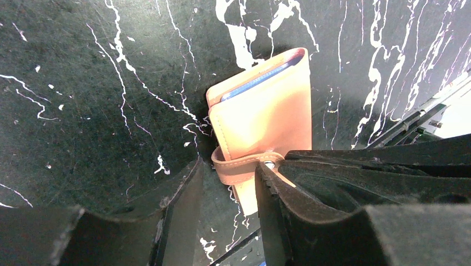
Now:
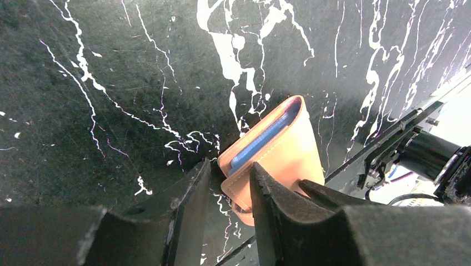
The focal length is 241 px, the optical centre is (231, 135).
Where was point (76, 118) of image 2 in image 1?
[110, 95]
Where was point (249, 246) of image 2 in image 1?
[256, 238]
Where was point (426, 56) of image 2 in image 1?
[427, 57]
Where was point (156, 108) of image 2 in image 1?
[177, 91]
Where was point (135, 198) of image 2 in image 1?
[154, 176]
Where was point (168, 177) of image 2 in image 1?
[185, 158]
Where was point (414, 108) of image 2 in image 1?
[417, 109]
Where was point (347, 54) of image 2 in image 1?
[350, 50]
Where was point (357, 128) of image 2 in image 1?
[361, 125]
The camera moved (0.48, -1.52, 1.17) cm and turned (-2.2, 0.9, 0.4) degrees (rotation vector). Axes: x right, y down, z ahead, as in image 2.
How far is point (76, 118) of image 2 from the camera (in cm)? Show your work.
In image 1: (110, 95)
Lens distortion: small
Corrected for the turn = (110, 95) rotated by (2.2, -0.9, -0.4) degrees = (104, 86)
Disparity in y = 86 - 118 = -32 px
Pixels from centre = 86 - 135 = -49 px
Depth = (focal length * move down - pixels from centre * move ahead) / disparity = (241 * (-1.52) - (-49) * 1.17) / (-32) = (-366.32 - (-57.33)) / (-32) = -308.99 / (-32) = 9.7 cm
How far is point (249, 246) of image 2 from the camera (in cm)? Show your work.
In image 1: (256, 238)
Lens distortion: small
Corrected for the turn = (256, 238) rotated by (2.2, -0.9, -0.4) degrees = (252, 227)
Disparity in y = 227 - 246 = -19 px
Pixels from centre = 227 - 135 = 92 px
Depth = (focal length * move down - pixels from centre * move ahead) / disparity = (241 * (-1.52) - 92 * 1.17) / (-19) = (-366.32 - 107.64) / (-19) = -473.96 / (-19) = 24.9 cm
